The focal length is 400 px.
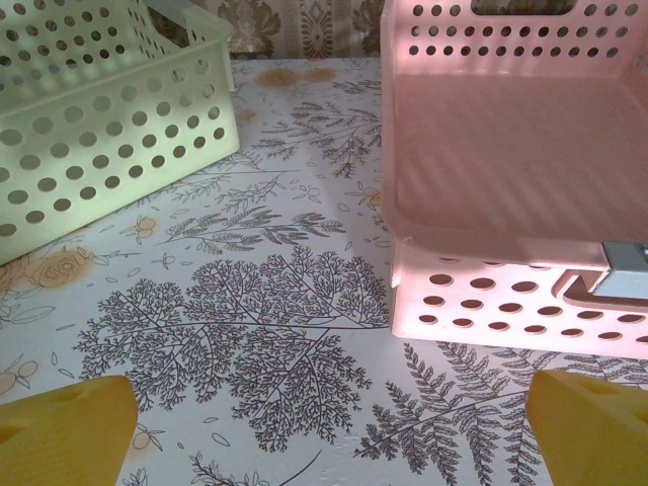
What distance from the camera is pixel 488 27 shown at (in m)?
0.325

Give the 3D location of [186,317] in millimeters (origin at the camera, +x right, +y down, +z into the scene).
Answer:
(-71, 38, 201)

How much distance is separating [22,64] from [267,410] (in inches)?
14.17

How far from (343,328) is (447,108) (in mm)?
205

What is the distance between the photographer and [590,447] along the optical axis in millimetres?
73

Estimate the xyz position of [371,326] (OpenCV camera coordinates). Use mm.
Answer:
(22, 41, 194)

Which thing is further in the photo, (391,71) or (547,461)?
(391,71)

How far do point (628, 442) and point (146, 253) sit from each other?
9.00 inches

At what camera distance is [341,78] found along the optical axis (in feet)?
1.191

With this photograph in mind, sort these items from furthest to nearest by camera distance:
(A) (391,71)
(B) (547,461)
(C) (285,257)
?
(C) (285,257)
(A) (391,71)
(B) (547,461)

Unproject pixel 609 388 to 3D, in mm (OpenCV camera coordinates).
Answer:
(57, 29, 78)

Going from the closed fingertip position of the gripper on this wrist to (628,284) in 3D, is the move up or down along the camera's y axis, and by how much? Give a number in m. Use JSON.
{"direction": "up", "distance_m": 0.023}

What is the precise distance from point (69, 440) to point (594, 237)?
0.248 m

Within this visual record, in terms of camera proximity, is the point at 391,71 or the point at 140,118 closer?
the point at 391,71

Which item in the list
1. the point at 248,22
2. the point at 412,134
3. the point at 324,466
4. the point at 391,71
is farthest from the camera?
the point at 248,22

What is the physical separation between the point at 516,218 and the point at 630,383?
9.9 cm

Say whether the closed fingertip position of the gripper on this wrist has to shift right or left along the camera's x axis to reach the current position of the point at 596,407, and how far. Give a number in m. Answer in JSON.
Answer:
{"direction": "right", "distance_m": 0.048}

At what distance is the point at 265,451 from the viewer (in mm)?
159

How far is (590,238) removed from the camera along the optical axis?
8.56 inches

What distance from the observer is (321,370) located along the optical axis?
18.1cm

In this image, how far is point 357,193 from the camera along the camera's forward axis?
0.258m

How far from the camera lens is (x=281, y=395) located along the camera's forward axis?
17.3 centimetres

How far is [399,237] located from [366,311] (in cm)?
8.6

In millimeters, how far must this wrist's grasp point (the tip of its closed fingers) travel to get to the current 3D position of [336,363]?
91

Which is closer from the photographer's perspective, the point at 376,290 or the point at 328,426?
the point at 328,426

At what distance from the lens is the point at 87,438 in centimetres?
7.6

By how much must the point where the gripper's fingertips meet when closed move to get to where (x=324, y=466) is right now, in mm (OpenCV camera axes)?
(-2, 52, 61)
